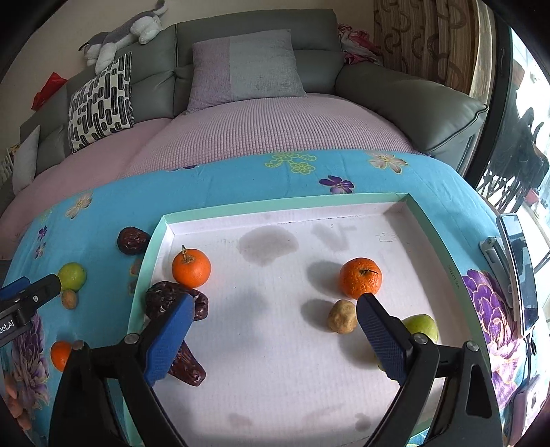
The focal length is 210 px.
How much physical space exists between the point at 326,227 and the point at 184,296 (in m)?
0.17

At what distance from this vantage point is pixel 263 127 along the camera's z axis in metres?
0.41

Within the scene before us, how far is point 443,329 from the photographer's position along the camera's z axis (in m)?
0.13

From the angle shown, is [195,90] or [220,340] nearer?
[220,340]

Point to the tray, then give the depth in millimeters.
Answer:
[285, 205], 217 millimeters

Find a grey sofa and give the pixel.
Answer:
(254, 20)

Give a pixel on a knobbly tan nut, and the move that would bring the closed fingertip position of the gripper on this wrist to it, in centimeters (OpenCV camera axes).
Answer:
(341,317), offset (4.8, 2.2, 1.0)

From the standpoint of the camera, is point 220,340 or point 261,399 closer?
point 261,399

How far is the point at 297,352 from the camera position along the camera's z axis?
14.3 cm

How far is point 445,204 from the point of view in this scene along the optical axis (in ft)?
0.79

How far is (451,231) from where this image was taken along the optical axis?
207 mm

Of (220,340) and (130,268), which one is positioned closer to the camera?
(220,340)

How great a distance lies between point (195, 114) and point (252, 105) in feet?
0.61

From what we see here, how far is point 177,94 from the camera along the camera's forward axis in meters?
0.70

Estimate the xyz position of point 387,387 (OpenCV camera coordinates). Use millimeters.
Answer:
(88, 117, 115)

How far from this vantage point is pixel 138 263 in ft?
0.68

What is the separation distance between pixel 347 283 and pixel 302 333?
0.175 feet

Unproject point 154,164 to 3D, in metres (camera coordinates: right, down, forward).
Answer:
(-0.256, -0.154, 0.382)

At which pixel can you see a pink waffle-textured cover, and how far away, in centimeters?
(261, 134), 39.6 centimeters

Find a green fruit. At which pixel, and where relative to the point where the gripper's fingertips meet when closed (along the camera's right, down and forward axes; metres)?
(424, 326), offset (0.105, 0.027, -0.019)

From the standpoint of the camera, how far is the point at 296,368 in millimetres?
135

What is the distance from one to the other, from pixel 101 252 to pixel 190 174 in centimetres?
18.7
